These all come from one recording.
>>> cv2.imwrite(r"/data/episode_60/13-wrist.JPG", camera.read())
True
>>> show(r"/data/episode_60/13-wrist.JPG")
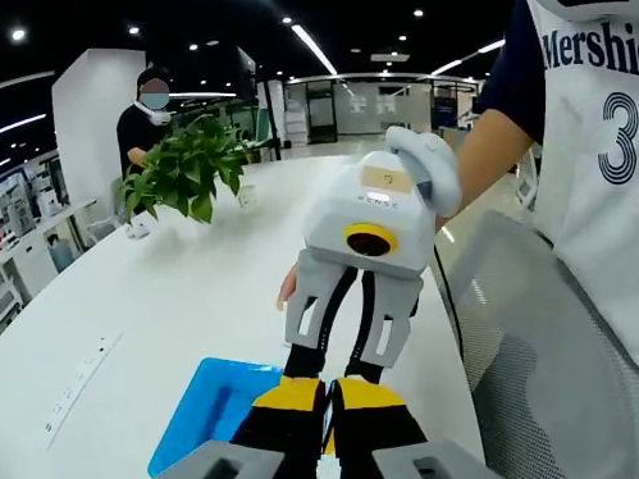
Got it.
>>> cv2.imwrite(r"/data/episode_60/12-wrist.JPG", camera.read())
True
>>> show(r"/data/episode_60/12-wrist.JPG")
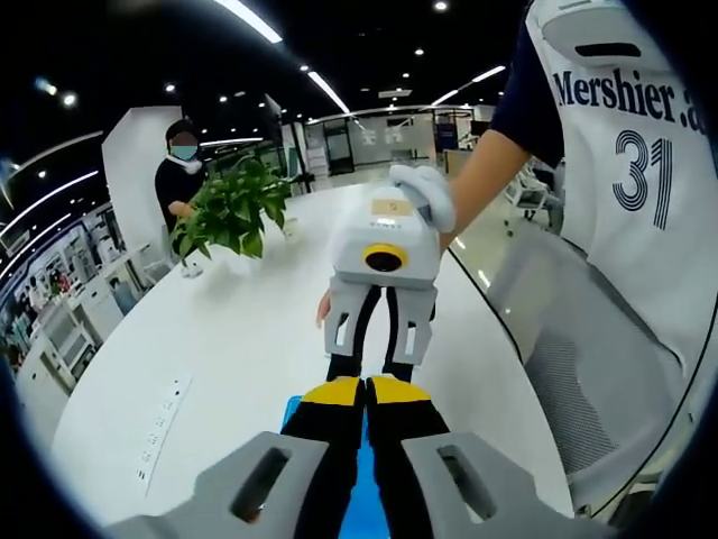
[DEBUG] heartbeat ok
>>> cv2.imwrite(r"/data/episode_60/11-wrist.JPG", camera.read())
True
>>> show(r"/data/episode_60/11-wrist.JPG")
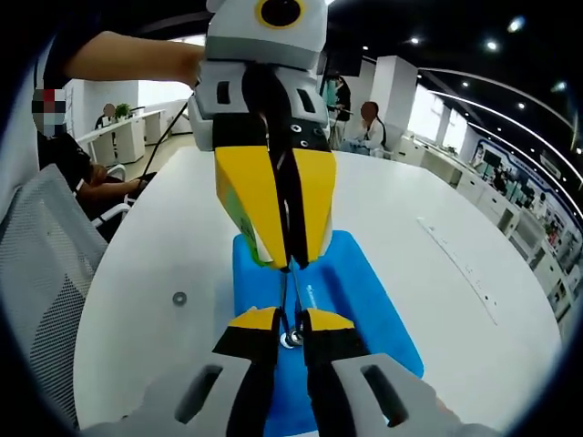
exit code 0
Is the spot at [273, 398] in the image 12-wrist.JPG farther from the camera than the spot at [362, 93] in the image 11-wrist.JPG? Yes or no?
no

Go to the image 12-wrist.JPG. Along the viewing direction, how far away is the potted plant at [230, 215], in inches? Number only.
20.9

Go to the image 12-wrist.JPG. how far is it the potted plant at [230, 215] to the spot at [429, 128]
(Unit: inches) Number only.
246.4

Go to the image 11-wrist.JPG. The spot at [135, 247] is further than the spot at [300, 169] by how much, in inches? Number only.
4.5

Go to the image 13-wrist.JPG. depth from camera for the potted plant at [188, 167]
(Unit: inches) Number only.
22.7

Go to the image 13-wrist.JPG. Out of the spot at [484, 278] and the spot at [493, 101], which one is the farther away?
spot at [484, 278]

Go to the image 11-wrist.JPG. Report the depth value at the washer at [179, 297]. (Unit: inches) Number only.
6.4

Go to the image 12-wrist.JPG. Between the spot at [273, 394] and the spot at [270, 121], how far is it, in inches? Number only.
74.2

